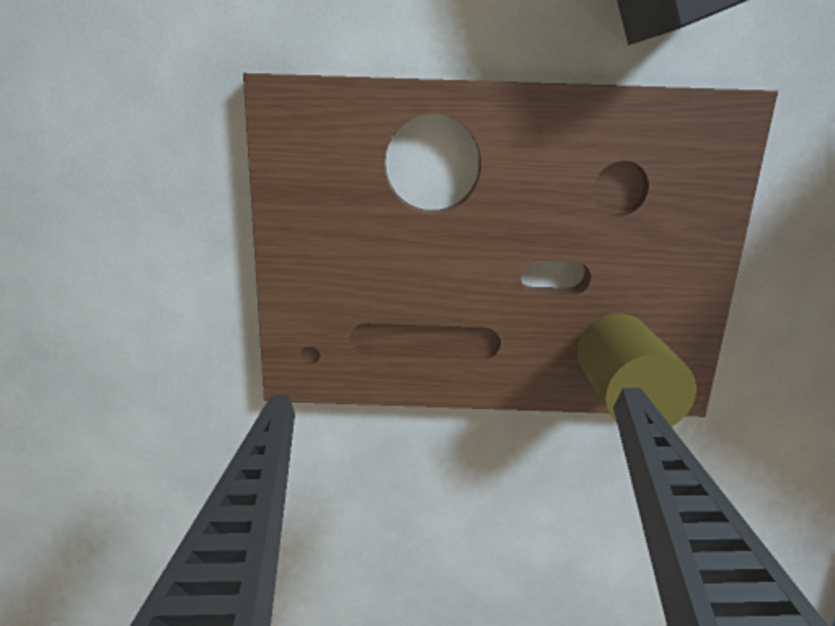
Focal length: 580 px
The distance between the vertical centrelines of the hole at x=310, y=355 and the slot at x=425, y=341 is 1.8 inches.
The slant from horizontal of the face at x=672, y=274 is 0°.
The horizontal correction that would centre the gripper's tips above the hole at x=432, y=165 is 1.9 inches.
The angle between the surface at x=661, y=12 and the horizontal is 90°.
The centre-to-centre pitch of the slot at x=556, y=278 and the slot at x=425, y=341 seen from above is 2.2 inches.
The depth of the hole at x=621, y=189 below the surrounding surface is 0.2 inches.
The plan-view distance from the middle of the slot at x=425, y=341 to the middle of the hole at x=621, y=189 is 3.6 inches.
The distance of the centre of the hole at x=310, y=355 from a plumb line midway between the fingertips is 2.3 inches.
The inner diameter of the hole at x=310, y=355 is 0.3 inches.
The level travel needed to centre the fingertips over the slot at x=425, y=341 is 0.8 inches.
